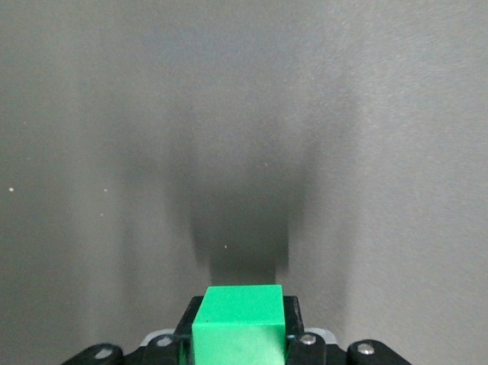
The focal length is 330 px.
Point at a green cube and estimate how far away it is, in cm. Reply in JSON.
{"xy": [238, 331], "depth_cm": 12.2}
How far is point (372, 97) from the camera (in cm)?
15.8
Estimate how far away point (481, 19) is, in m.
0.148
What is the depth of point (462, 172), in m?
0.161
